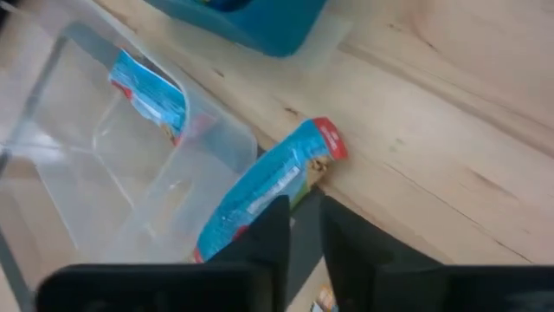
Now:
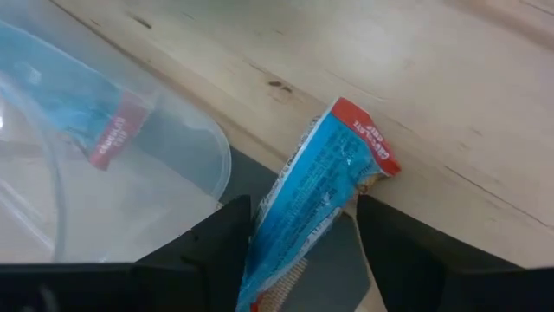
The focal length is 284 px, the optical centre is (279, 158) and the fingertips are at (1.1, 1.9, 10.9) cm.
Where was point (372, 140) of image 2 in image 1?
[330, 139]
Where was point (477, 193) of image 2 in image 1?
[401, 178]
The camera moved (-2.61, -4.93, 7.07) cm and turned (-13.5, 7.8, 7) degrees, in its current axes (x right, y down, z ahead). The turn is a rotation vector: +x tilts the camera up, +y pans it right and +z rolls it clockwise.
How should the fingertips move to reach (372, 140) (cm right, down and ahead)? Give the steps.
Same point in image 1: (330, 139)
Lens distortion: small
Without the rotation = (330, 139) rotated by (13.5, -7.8, -7) degrees = (285, 66)
Parallax in x = 285 - 372 = -87 px
Pixels from centre = 285 - 279 = 6 px
Depth = (focal length * move right - pixels from centre * move ahead) / parallax = (284 * (-2.61) - 6 * 7.07) / (-87) = (-741.24 - 42.42) / (-87) = -783.66 / (-87) = 9.0 cm
Right of the camera = (x - centre x) * depth / focal length = (372 - 279) * 9.0 / 284 = 2.9 cm
Down from the camera = (y - centre y) * depth / focal length = (140 - 158) * 9.0 / 284 = -0.6 cm
From the fingertips = (right, down, depth) - fingertips = (2.9, -0.6, 9.0) - (1.1, 1.9, 10.9) = (1.8, -2.5, -1.9) cm
If I closed now, would that point be between the fingertips? no
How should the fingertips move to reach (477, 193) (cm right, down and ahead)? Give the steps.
Same point in image 1: (401, 178)
Lens distortion: small
Without the rotation = (401, 178) rotated by (13.5, -7.8, -7) degrees = (356, 99)
Parallax in x = 356 - 477 = -121 px
Pixels from centre = 356 - 279 = 77 px
Depth = (focal length * move right - pixels from centre * move ahead) / parallax = (284 * (-2.61) - 77 * 7.07) / (-121) = (-741.24 - 544.39) / (-121) = -1285.63 / (-121) = 10.6 cm
Right of the camera = (x - centre x) * depth / focal length = (477 - 279) * 10.6 / 284 = 7.4 cm
Down from the camera = (y - centre y) * depth / focal length = (193 - 158) * 10.6 / 284 = 1.3 cm
From the fingertips = (right, down, depth) - fingertips = (7.4, 1.3, 10.6) - (1.1, 1.9, 10.9) = (6.3, -0.6, -0.3) cm
If I closed now, would that point be between the fingertips? no
